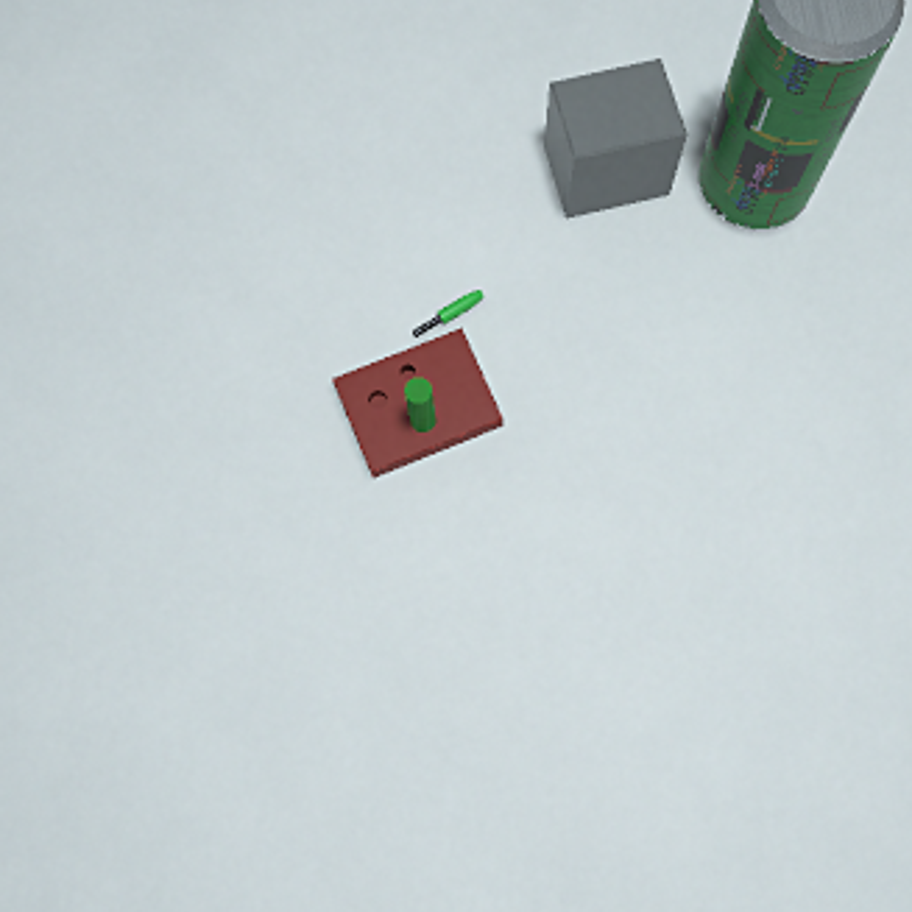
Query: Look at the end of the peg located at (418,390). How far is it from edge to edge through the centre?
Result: around 0.4 in
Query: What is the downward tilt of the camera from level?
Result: around 73°
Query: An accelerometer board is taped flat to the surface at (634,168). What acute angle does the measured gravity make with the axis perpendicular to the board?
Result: around 90°
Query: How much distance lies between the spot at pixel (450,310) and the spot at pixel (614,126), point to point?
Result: around 4.2 in
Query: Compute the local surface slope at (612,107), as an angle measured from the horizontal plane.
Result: around 0°
